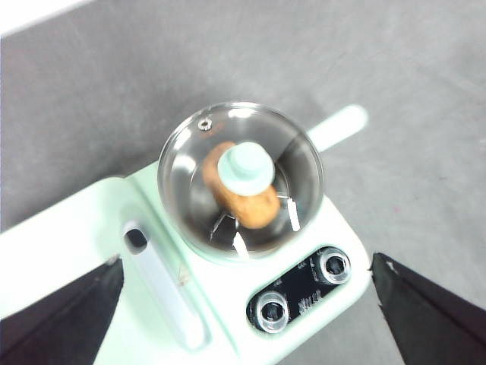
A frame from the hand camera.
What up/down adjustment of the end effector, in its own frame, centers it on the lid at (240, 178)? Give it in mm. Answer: 27 mm down
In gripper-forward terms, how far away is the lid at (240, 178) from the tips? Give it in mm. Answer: 167 mm
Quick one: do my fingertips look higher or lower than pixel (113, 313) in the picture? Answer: higher
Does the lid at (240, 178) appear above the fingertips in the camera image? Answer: yes
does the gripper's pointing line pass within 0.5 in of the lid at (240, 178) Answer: no
